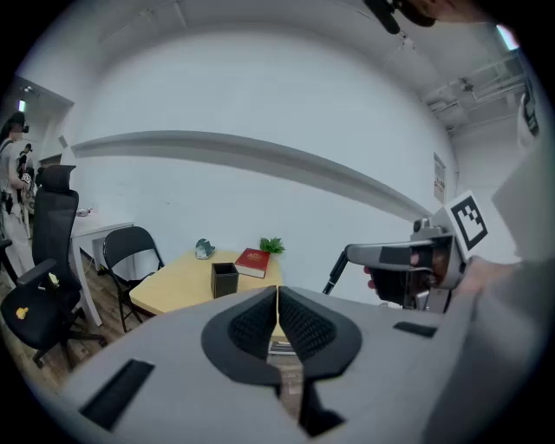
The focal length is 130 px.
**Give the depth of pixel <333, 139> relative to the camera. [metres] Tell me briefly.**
Pixel <333, 139> lies at roughly 0.725 metres from the camera.

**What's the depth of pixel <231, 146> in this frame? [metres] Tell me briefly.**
Pixel <231, 146> has a depth from the camera of 0.814 metres.

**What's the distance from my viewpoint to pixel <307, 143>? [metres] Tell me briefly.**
Measured from the camera, pixel <307, 143> is 0.714 metres away.

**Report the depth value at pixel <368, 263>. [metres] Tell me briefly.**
From where the picture was taken, pixel <368, 263> is about 0.136 metres away.

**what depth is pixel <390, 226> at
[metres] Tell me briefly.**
In camera coordinates, pixel <390, 226> has a depth of 1.060 metres.

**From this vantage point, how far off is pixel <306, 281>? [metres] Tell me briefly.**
Seen from the camera, pixel <306, 281> lies at a depth of 1.020 metres.

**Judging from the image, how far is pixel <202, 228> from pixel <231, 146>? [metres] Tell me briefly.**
Measured point to point, pixel <202, 228> and pixel <231, 146> are 0.624 metres apart.

